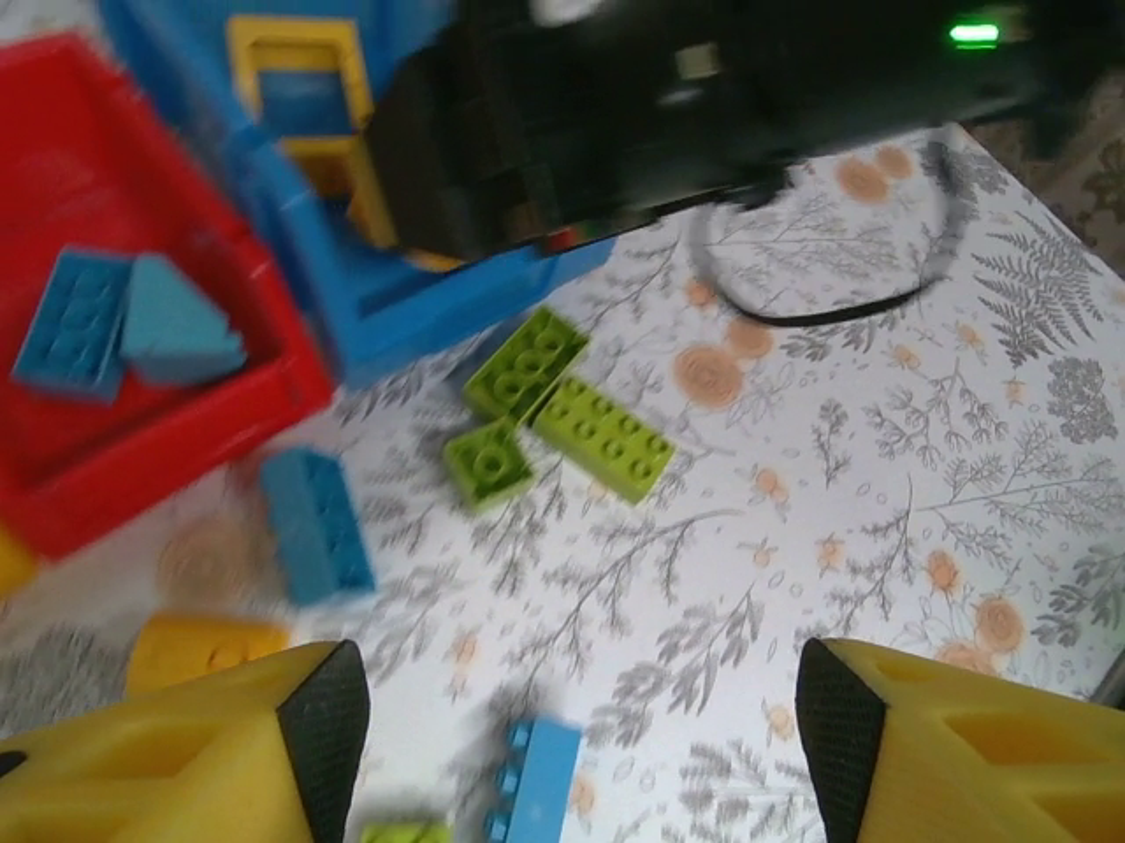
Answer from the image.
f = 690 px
Query: Which way along the image's horizontal axis does the small green brick at column 580, row 422 need to go to meet the blue brick at column 313, row 525? Reply with left or right.
Result: left
Query: Is the small green brick at column 580, row 422 narrow enough to fit in a gripper that opens to 2 cm?
Result: no
Query: if the fingers only open to 2 cm, is the blue brick at column 313, row 525 narrow enough for them?
Result: no
